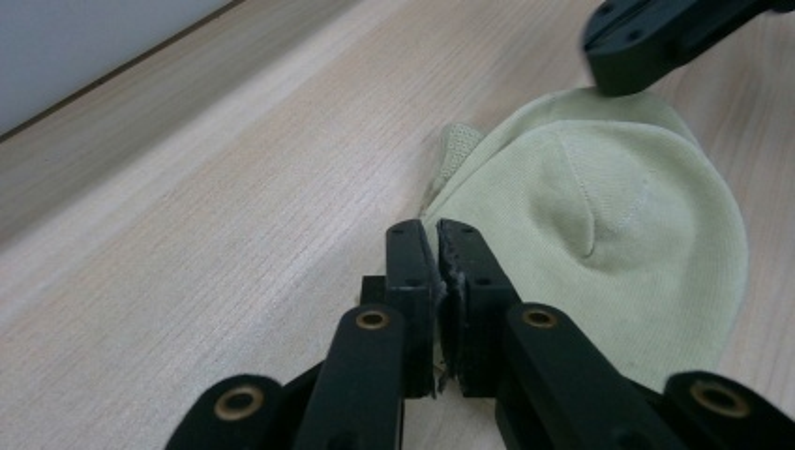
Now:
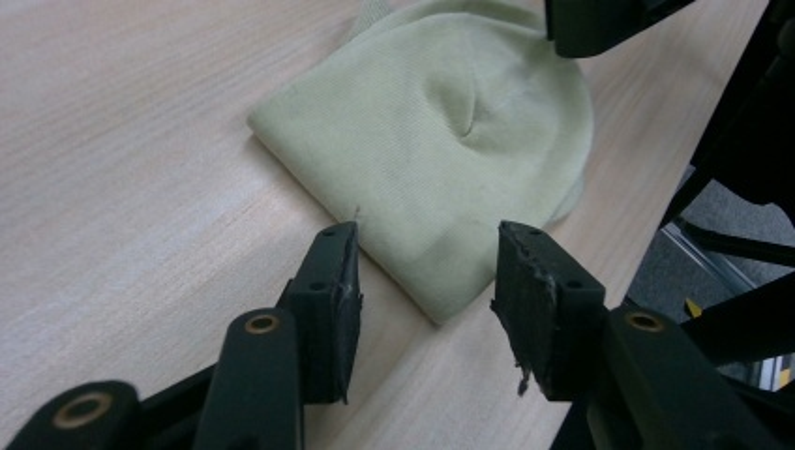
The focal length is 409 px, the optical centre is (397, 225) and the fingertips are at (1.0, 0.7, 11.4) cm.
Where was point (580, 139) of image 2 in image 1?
[731, 241]
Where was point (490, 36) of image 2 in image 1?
[592, 142]
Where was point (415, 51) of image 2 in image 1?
[514, 178]
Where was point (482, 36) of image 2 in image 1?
[584, 143]
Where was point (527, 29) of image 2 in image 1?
[632, 123]
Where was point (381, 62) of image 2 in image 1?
[481, 207]
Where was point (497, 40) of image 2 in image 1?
[602, 144]
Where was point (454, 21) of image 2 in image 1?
[549, 133]
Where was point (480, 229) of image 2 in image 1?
[640, 372]
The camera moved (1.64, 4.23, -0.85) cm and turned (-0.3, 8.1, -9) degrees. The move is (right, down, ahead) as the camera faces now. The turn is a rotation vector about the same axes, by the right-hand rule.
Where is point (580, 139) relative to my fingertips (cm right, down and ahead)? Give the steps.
Same point in image 1: (731, 241)
Lens distortion: small
Corrected for the turn = (731, 241) rotated by (0.3, -8.1, 9) degrees = (639, 280)
Shift in y = 280 - 139 = 141 px
Pixels from centre = 280 - 225 = 55 px
Depth = (focal length * move down - pixels from centre * move ahead) / shift = (409 * 4.23 - 55 * (-0.85)) / 141 = (1730.07 - (-46.75)) / 141 = 1776.82 / 141 = 12.6 cm
Right of the camera = (x - centre x) * depth / focal length = (580 - 397) * 12.6 / 409 = 5.6 cm
Down from the camera = (y - centre y) * depth / focal length = (139 - 225) * 12.6 / 409 = -2.6 cm
Offset = (right, down, depth) - fingertips = (5.6, -2.6, 12.6) - (1.0, 0.7, 11.4) = (4.6, -3.3, 1.2) cm
Would the fingertips close on that exact spot? no
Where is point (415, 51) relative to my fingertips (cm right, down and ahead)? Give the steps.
Same point in image 1: (514, 178)
Lens distortion: small
Corrected for the turn = (514, 178) rotated by (0.3, -8.1, 9) degrees = (460, 191)
Shift in y = 191 - 51 = 140 px
Pixels from centre = 191 - 225 = -34 px
Depth = (focal length * move down - pixels from centre * move ahead) / shift = (409 * 4.23 - (-34) * (-0.85)) / 140 = (1730.07 - 28.9) / 140 = 1701.17 / 140 = 12.2 cm
Right of the camera = (x - centre x) * depth / focal length = (415 - 397) * 12.2 / 409 = 0.5 cm
Down from the camera = (y - centre y) * depth / focal length = (51 - 225) * 12.2 / 409 = -5.2 cm
Offset = (right, down, depth) - fingertips = (0.5, -5.2, 12.2) - (1.0, 0.7, 11.4) = (-0.5, -5.9, 0.8) cm
Would the fingertips close on that exact spot? no
